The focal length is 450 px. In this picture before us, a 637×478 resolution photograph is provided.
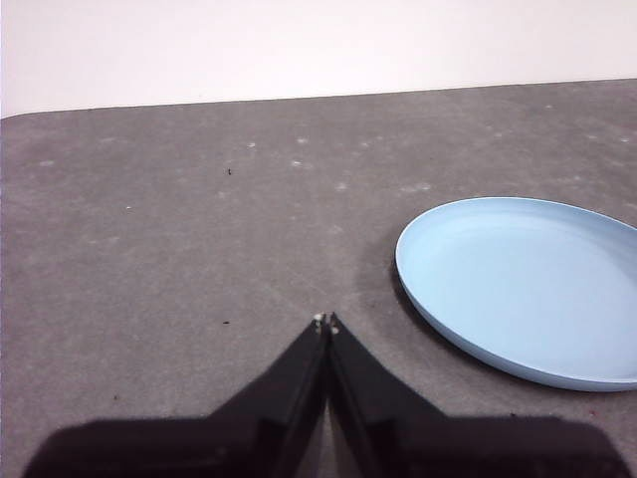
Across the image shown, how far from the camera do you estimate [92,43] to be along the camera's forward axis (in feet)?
2.078

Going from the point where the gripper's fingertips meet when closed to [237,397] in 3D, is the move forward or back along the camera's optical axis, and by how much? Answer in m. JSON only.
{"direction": "back", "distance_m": 0.047}

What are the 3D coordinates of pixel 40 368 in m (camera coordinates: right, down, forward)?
(-0.166, 0.075, 0.263)

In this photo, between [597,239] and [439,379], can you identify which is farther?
[597,239]

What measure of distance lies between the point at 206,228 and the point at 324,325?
29.1cm

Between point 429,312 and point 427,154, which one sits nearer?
point 429,312

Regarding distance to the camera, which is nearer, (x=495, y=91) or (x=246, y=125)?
(x=246, y=125)

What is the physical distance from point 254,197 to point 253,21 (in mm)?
347

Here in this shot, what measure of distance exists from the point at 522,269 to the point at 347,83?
19.27 inches

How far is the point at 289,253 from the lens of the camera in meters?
0.363

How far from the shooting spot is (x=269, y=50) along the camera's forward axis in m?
0.679

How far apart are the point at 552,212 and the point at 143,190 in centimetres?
38.0

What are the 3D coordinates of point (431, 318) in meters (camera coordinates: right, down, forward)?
(0.064, 0.047, 0.273)

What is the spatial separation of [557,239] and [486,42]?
491 millimetres

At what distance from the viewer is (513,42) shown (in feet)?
2.428

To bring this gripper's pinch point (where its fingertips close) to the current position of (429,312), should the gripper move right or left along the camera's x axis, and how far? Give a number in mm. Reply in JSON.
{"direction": "right", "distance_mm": 62}

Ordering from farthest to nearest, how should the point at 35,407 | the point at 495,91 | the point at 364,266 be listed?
the point at 495,91 > the point at 364,266 > the point at 35,407

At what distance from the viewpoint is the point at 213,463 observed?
52mm

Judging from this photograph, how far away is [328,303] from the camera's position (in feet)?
1.020

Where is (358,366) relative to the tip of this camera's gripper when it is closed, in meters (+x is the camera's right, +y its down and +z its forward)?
(0.007, 0.001, -0.035)

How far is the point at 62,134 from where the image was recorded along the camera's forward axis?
1.914 feet

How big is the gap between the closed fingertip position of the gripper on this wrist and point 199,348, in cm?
16.8

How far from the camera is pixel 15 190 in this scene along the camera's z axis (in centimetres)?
45.4

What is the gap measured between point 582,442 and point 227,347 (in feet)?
0.806

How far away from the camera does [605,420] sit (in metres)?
0.234

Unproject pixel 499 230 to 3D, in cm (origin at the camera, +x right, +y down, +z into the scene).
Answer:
(14.3, -0.8, 37.5)

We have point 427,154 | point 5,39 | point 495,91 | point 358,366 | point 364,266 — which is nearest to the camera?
point 358,366
